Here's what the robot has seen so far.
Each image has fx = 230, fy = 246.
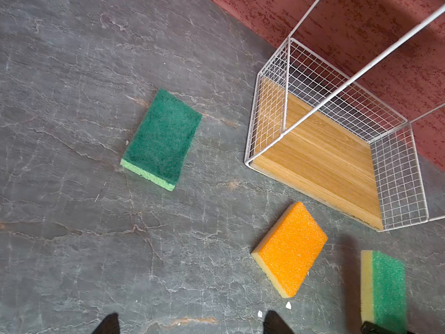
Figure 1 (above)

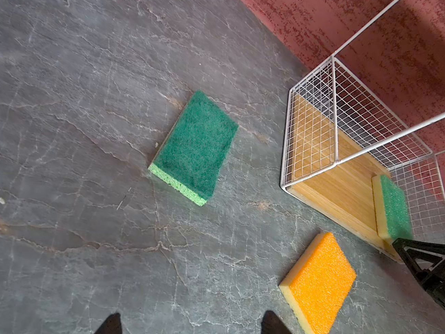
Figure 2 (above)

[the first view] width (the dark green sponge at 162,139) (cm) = 6.7
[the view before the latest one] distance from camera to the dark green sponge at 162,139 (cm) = 28.7
